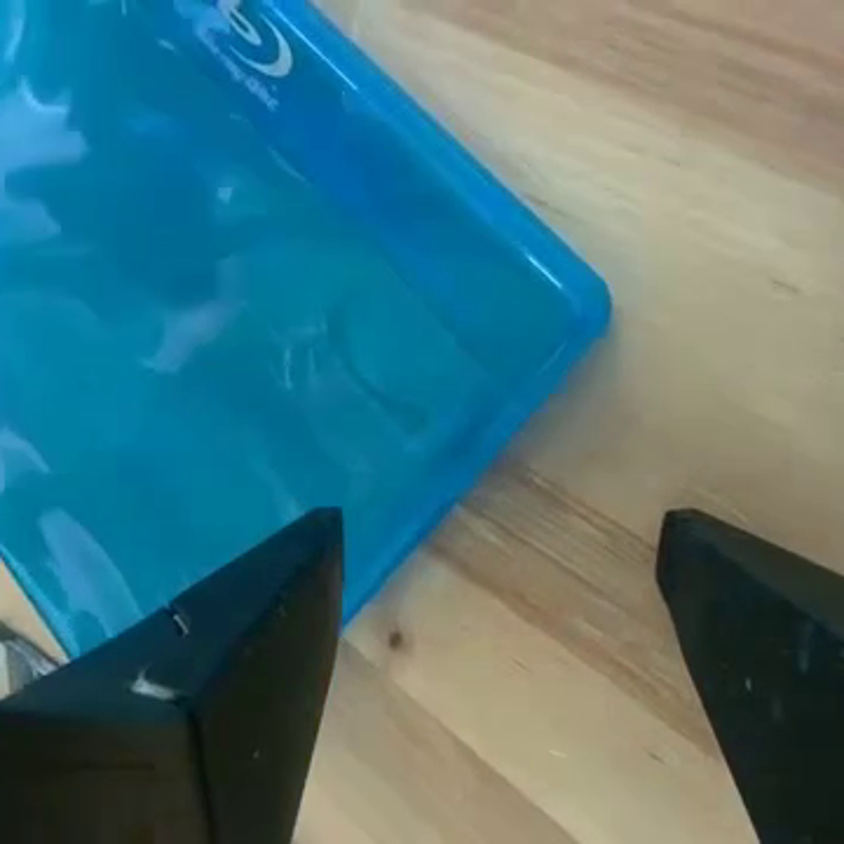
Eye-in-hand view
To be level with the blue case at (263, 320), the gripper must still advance 2.7 cm.
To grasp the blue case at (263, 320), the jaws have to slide left.
